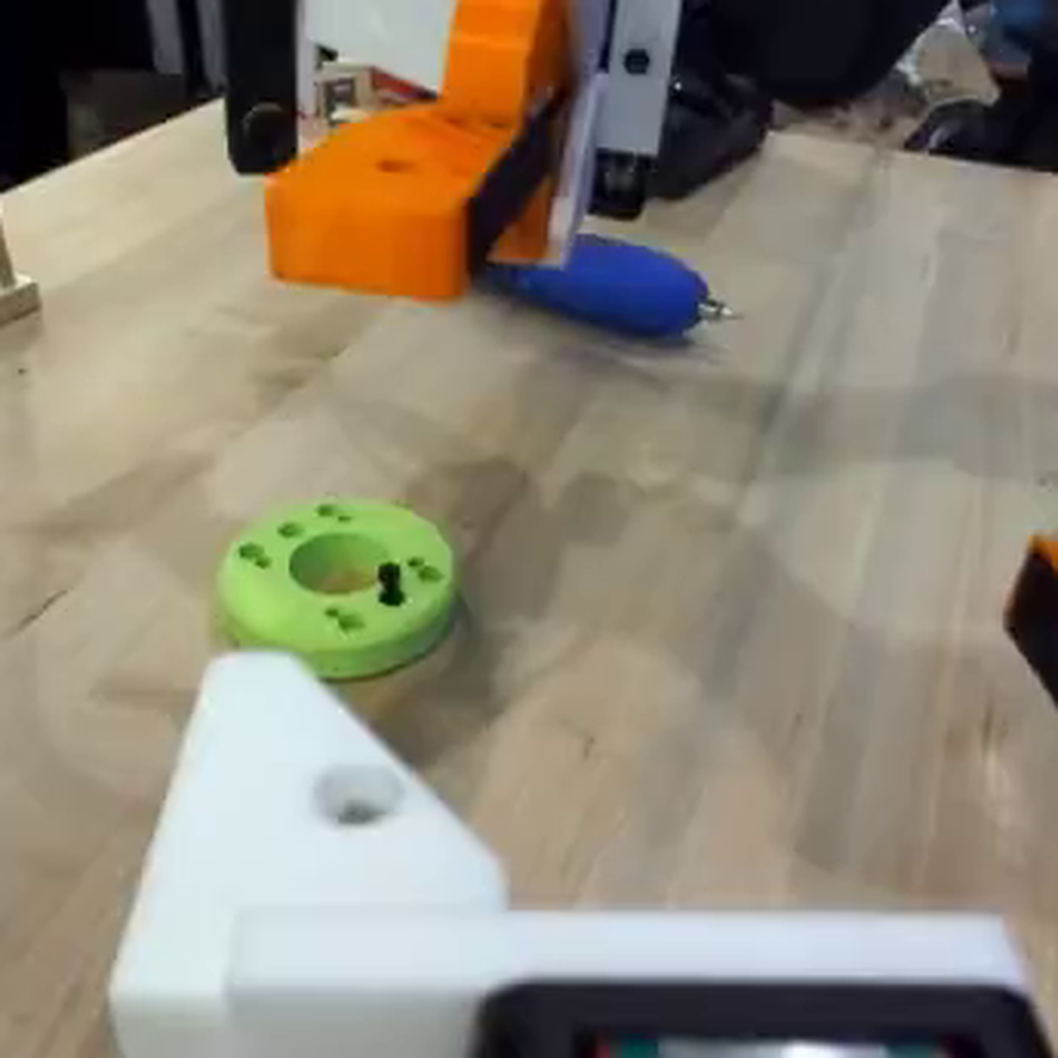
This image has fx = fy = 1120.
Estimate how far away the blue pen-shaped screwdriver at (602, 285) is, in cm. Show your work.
Actual size ≈ 4.6 cm
Endpoints: (591, 323), (616, 241)
Size in the image = √((616 − 591)² + (323 − 241)²) = 86 px
Depth = focal length × actual size ÷ size in the image = 1120 × 4.6 ÷ 86 = 59.9 cm
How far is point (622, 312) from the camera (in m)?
0.602
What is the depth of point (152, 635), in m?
0.413
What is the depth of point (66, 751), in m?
0.366
